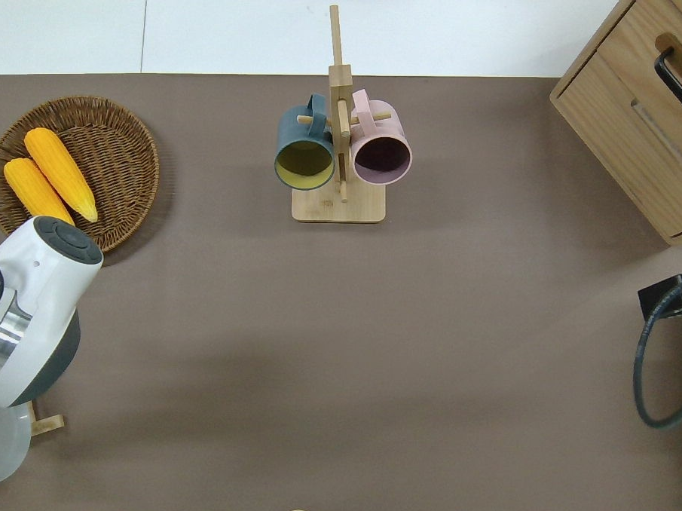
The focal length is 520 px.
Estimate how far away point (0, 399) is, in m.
0.439
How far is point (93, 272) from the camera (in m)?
0.510
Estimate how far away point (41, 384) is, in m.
0.453
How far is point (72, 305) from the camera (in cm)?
49.3
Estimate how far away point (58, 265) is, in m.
0.476
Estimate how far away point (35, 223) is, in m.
0.484
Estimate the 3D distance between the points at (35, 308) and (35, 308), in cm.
0.1
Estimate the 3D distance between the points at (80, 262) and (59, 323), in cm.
6.0
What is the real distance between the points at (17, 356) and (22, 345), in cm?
1.0
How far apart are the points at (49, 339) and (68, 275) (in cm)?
6.2
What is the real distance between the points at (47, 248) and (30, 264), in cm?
2.0
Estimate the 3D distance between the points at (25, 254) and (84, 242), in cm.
5.2
